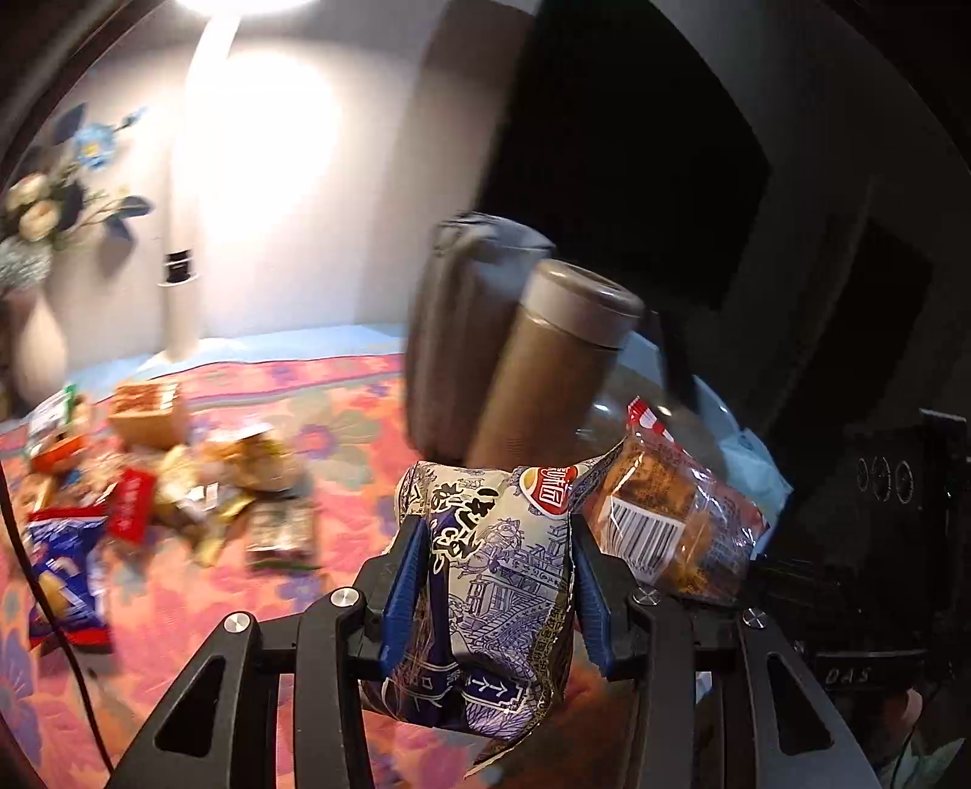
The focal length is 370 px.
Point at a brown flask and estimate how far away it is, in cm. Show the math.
Location: (546, 371)
Endpoints: (500, 358), (600, 393)
Size in pixels = sqrt((600 - 500)**2 + (393 - 358)**2) = 106 px
Actual size ~ 6.7 cm
Depth = focal length * actual size / size in pixels = 370 * 6.7 / 106 = 23.4 cm
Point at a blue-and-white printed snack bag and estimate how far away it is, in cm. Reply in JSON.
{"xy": [491, 583], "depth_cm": 9.2}
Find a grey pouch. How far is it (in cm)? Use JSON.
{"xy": [461, 316], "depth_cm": 23.8}
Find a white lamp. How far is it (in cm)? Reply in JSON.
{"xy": [182, 286], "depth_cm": 27.9}
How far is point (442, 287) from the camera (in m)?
0.229
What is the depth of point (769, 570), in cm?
14.7
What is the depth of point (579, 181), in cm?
44.3
